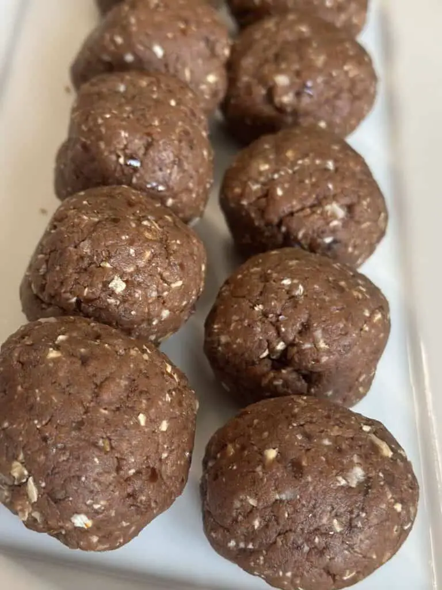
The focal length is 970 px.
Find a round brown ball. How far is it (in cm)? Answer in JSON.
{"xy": [115, 264], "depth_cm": 20.0}
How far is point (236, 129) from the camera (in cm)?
26.2
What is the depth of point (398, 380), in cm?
24.1
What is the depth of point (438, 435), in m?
0.23
